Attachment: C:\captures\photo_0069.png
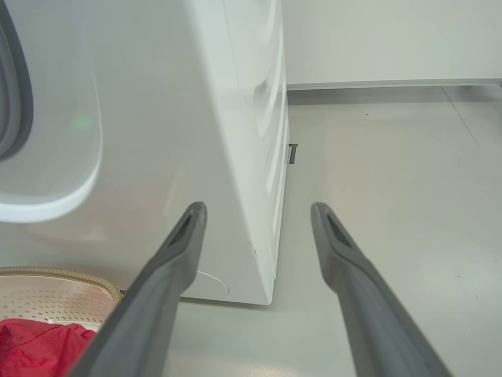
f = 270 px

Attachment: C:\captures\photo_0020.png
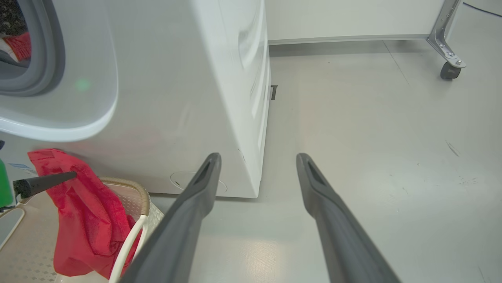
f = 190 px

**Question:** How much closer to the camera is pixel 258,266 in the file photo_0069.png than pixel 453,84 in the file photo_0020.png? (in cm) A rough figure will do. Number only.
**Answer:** 28

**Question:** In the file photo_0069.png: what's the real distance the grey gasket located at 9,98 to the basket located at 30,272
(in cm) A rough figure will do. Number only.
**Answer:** 27

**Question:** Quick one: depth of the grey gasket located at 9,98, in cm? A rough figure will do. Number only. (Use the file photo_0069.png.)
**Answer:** 21

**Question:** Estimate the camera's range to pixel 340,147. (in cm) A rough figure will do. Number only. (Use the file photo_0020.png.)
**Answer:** 52

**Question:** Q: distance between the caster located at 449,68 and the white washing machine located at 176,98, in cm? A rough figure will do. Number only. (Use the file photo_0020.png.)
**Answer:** 88

